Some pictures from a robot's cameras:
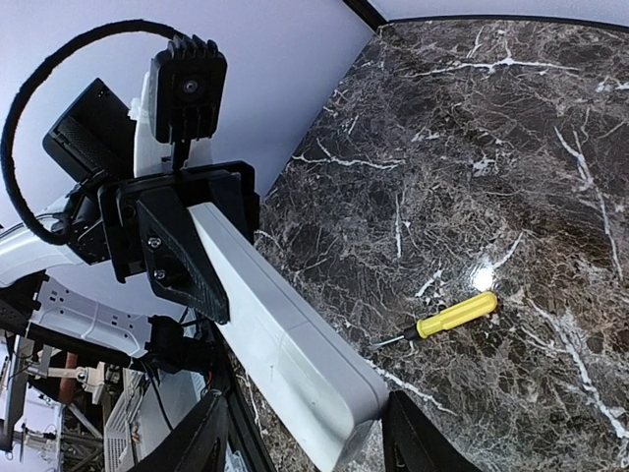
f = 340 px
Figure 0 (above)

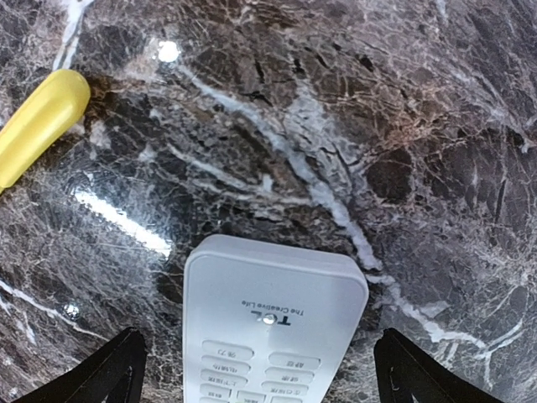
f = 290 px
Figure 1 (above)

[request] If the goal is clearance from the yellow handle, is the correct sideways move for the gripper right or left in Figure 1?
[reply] Right.
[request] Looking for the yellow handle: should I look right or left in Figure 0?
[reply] Right.
